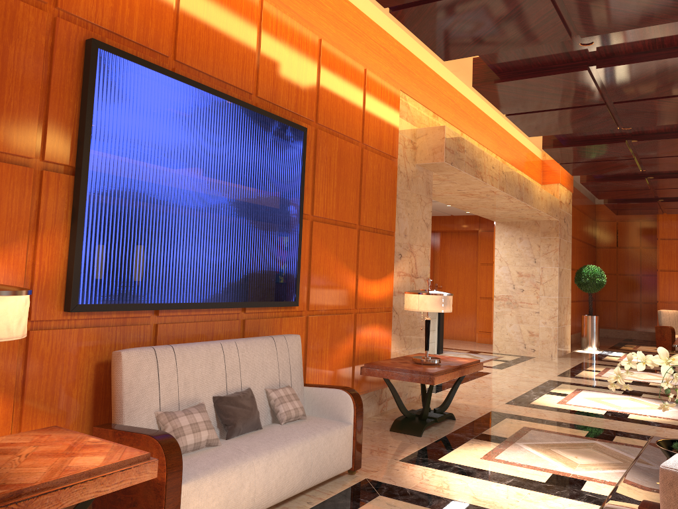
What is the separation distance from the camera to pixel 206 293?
384 cm

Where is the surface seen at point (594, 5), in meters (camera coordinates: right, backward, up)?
(1.73, -3.98, 1.53)

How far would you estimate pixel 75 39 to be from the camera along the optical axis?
311 cm

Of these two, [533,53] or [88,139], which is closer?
[88,139]

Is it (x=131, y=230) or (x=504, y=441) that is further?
(x=504, y=441)

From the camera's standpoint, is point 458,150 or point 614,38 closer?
point 614,38

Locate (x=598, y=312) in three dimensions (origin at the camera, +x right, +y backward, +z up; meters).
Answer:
(7.79, -17.64, -2.45)

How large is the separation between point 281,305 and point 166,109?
5.65 ft

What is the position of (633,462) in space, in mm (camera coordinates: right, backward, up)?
(1500, -2990, -1181)

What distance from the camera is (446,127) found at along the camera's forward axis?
22.1 ft

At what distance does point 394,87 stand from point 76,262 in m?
4.16

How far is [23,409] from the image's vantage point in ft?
9.36

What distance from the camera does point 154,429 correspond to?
9.37 feet

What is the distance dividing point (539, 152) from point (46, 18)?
35.0ft

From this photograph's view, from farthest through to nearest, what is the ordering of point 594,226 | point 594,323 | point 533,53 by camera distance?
point 594,226 > point 594,323 > point 533,53

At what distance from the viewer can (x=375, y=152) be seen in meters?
5.96

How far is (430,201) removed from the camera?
7215 mm

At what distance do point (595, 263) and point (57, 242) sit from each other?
17.4 metres

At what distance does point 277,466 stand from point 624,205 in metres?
12.1

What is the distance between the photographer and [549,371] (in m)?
9.68

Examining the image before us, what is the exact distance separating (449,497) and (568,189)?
10111 millimetres

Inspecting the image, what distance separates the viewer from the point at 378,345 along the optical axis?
594 cm

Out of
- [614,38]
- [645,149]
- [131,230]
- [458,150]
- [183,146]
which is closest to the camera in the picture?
[131,230]
